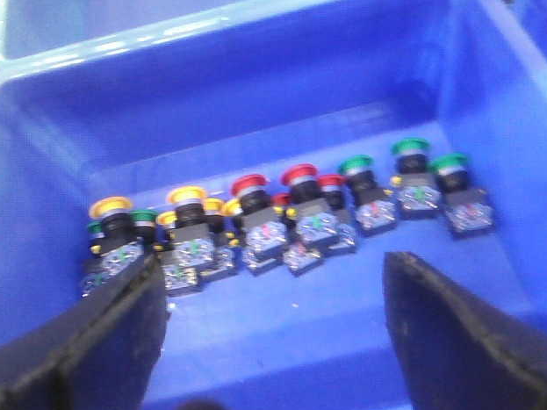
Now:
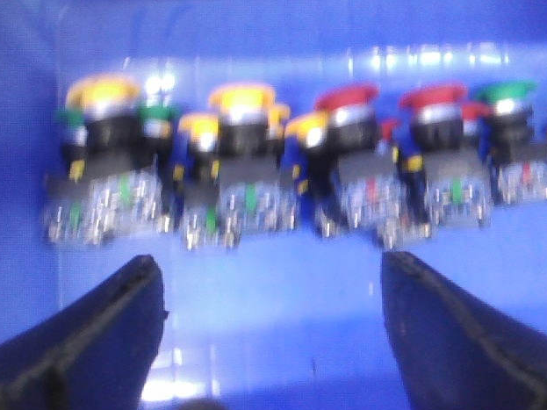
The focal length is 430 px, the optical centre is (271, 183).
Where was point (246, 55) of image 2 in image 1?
[199, 177]
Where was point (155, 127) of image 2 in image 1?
[142, 223]
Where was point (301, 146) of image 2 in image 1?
[231, 219]
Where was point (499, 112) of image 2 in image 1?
[349, 176]
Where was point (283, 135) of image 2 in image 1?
[220, 215]
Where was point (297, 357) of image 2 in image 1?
[248, 362]
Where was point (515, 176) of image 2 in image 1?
[366, 212]
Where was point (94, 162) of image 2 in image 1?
[105, 243]
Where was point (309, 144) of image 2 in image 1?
[233, 216]
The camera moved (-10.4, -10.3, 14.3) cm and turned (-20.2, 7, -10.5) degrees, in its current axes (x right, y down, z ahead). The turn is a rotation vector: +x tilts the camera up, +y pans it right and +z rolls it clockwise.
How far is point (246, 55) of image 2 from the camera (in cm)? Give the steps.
Same point in image 1: (199, 177)
Lens distortion: small
With the camera's turn undone = (199, 177) rotated by (20.2, -7, 10.5) degrees = (153, -4)
Shift in x = 153 - 246 = -93 px
Pixels from centre = 153 - 271 = -118 px
Depth = (focal length × move right - pixels from centre × move ahead) / shift = (430 × (-10.4) - (-118) × 14.3) / (-93) = (-4472 - (-1687.4)) / (-93) = -2784.6 / (-93) = 29.9 cm
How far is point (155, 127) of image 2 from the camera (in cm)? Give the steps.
Same point in image 1: (142, 223)
Lens distortion: small
With the camera's turn undone = (142, 223) rotated by (20.2, -7, 10.5) degrees = (84, 35)
Shift in y = 35 - 127 = -92 px
Pixels from centre = 35 - 183 = -148 px
Depth = (focal length × move down - pixels from centre × move ahead) / shift = (430 × (-10.3) - (-148) × 14.3) / (-92) = (-4429 - (-2116.4)) / (-92) = -2312.6 / (-92) = 25.1 cm
